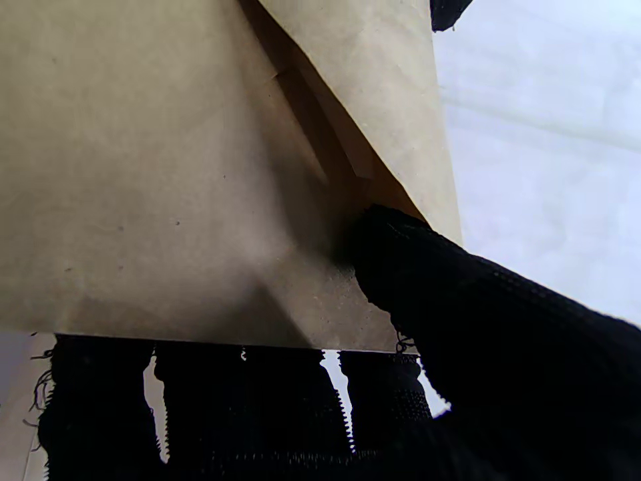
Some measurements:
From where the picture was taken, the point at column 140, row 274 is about 79 mm away.
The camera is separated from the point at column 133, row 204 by 79 mm.
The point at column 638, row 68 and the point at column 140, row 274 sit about 1013 mm from each other.
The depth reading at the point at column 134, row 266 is 78 mm.
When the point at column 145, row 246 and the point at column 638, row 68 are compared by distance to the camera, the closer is the point at column 145, row 246.
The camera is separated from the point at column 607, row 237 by 601 mm.
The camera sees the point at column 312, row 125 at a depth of 101 mm.
